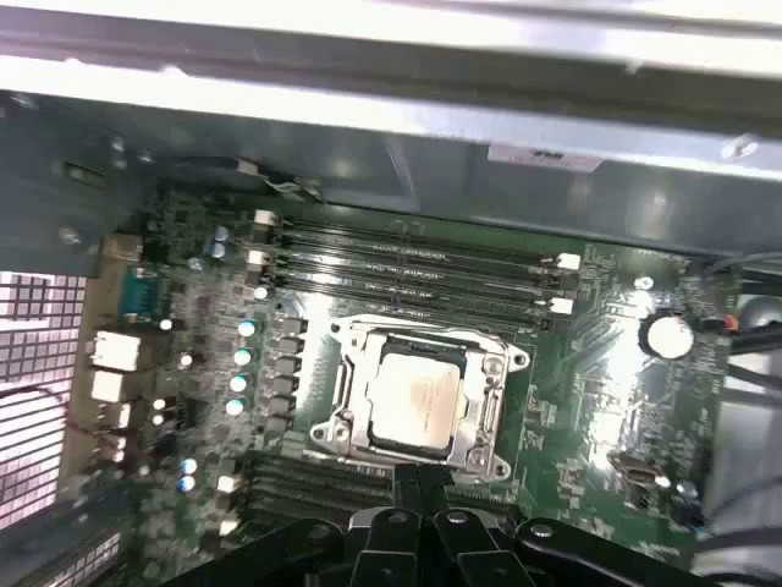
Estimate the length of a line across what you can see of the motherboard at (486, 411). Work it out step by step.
Real span ≈ 29.2 cm
Edge pixels: (143, 384), (713, 429)
Span in pixels = √((713 - 143)² + (429 - 384)²) = 572 px
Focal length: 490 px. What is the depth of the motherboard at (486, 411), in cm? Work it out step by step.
Distance from the camera = focal length · real span / span in pixels = 490 · 29.2 / 572 = 25.0 cm
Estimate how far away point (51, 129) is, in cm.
16.5
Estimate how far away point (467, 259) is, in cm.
24.4
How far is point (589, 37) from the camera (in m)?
0.09
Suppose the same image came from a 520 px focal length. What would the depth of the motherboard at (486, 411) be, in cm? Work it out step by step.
Distance from the camera = focal length · real span / span in pixels = 520 · 29.2 / 572 = 26.5 cm
